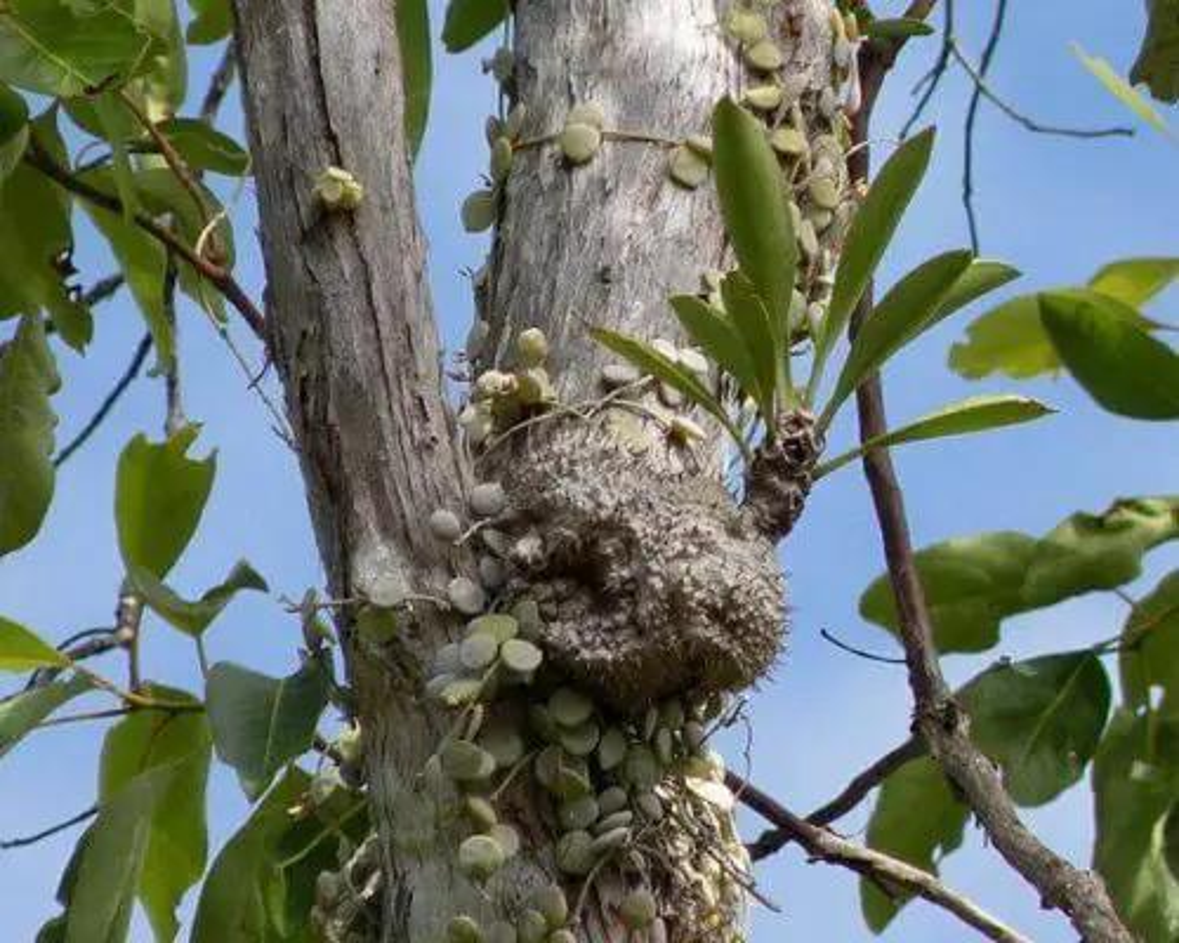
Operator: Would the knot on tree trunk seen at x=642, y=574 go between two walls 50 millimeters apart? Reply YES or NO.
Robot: NO
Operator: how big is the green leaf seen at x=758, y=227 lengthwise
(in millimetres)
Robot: 91
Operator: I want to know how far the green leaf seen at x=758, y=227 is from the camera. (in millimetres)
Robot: 1060
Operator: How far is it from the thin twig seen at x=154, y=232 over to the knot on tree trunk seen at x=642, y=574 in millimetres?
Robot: 299
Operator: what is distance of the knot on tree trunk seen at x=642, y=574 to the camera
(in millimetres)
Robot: 1046
